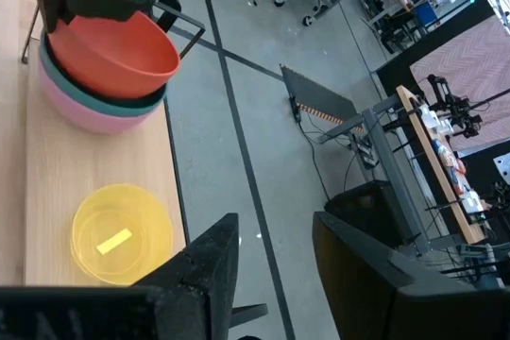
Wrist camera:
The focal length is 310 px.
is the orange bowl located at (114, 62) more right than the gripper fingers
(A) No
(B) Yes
A
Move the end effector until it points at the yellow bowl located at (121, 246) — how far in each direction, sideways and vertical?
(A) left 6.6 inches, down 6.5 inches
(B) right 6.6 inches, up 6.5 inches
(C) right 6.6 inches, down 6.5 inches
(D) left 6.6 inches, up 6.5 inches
A
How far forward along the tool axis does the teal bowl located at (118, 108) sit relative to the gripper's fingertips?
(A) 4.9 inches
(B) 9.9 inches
B
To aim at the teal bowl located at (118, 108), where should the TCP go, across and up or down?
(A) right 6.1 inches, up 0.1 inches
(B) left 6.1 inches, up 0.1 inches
B
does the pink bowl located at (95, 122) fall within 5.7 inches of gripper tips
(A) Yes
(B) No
B
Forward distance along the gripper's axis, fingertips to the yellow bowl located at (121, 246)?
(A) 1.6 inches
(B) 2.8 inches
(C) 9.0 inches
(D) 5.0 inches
C
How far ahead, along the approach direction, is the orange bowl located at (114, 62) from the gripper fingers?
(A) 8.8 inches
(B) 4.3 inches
A
